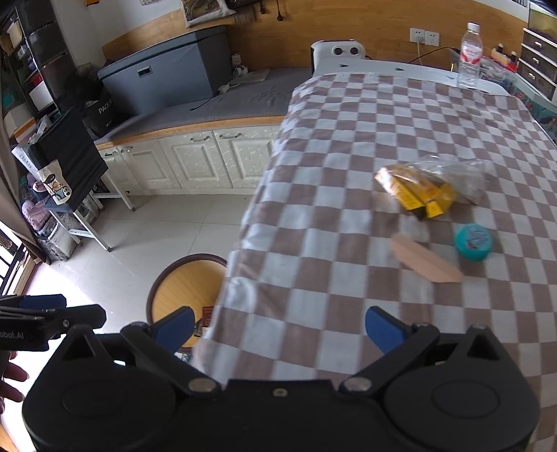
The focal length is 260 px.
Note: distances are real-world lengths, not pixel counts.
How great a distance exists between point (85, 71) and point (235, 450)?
1.95 metres

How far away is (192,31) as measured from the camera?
0.95 m

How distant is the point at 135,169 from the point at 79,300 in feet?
2.90

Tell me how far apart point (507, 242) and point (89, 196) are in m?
2.15

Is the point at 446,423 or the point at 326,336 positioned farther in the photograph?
the point at 326,336

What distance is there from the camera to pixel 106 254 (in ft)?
4.60

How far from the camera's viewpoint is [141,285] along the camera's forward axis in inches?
47.81

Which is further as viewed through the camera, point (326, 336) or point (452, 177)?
point (452, 177)

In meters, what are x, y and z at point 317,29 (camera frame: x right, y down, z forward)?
(0.202, -1.067, 1.130)

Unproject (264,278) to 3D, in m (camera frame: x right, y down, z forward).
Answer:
(-0.015, 0.057, 0.284)

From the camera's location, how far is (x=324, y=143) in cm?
43.1

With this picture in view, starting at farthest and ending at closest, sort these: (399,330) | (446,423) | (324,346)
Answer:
(324,346) > (399,330) > (446,423)

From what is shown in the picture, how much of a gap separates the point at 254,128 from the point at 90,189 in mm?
984

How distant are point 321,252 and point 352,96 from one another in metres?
0.43

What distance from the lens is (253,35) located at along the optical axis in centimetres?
121.8

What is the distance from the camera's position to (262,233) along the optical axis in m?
0.33

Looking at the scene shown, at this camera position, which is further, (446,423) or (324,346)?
(324,346)

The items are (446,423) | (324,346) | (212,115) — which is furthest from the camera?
(212,115)

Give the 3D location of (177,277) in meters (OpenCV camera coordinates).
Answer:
(-0.259, 0.129, 0.638)

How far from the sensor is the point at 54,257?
1427 millimetres

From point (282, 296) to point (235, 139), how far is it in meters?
1.04

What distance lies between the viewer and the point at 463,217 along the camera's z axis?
292 mm

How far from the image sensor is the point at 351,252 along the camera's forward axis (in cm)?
28.9
